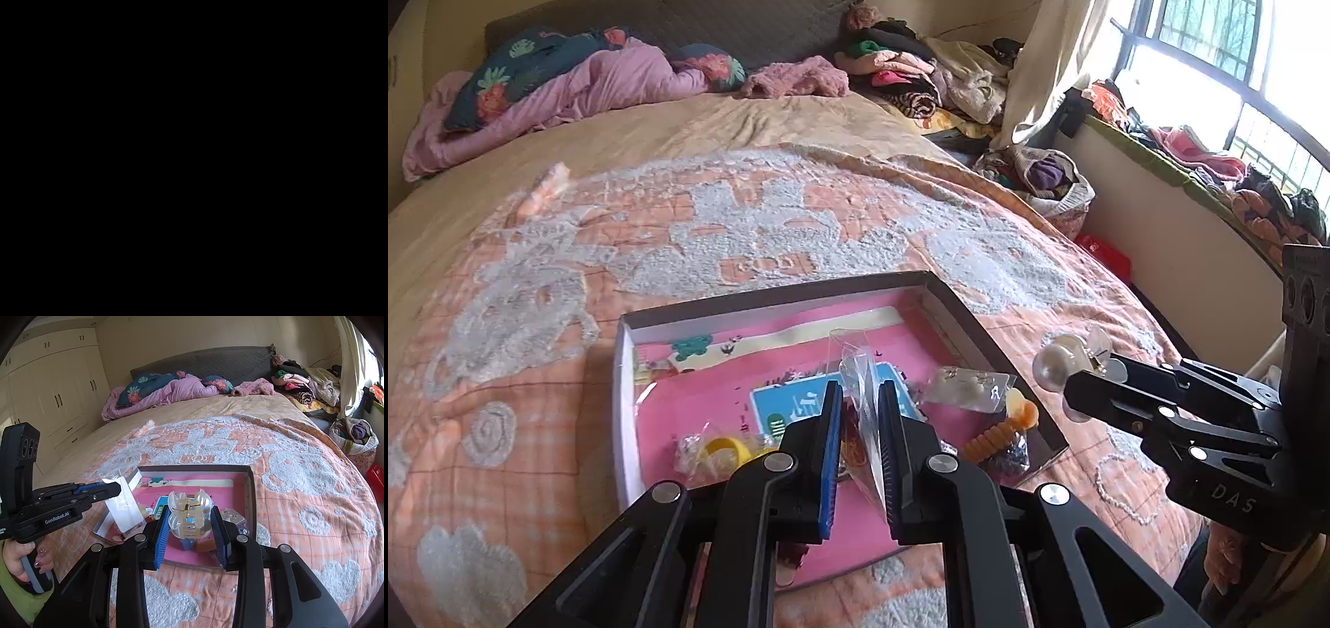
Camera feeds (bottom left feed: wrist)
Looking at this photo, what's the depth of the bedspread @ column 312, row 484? approx. 10.4 in
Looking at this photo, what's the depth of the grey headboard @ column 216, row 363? approx. 58.2 in
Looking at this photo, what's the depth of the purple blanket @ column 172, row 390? approx. 51.3 in
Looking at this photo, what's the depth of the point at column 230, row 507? approx. 11.0 in
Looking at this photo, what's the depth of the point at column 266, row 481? approx. 12.1 in
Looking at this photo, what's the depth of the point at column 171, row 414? approx. 39.2 in
